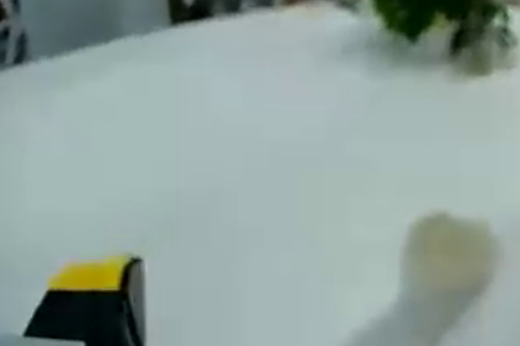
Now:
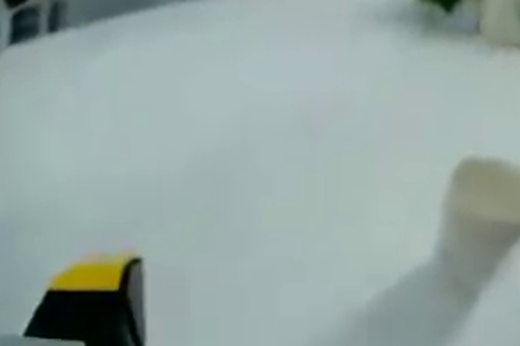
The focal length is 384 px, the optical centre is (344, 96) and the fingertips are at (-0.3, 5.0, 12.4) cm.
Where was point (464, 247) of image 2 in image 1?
[426, 295]
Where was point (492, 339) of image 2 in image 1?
out of view
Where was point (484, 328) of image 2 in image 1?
out of view
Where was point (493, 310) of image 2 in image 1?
out of view
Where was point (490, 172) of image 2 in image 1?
[450, 224]
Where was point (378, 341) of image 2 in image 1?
out of view
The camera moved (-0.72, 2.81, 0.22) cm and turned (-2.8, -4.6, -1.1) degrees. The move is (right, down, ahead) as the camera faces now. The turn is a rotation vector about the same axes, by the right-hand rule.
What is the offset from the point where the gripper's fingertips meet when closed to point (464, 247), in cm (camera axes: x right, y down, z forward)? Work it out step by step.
Match in image 1: (426, 295)
Lens distortion: too large to triangulate
Depth: about 25.7 cm
Right of the camera: about 8.8 cm
Down from the camera: about 11.0 cm
From the fingertips = (right, down, depth) - fingertips = (8.8, 11.0, 25.7) - (-0.3, 5.0, 12.4) = (9.1, 6.0, 13.3) cm
If I closed now, would that point be between the fingertips? no
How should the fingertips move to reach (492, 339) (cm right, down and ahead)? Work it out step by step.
Match in image 1: out of view, so can't triangulate
Depth: about 25.1 cm
Right of the camera: about 12.1 cm
Down from the camera: about 19.8 cm
From the fingertips = (right, down, depth) - fingertips = (12.1, 19.8, 25.1) - (-0.3, 5.0, 12.4) = (12.4, 14.8, 12.7) cm
If I closed now, would that point be between the fingertips? no
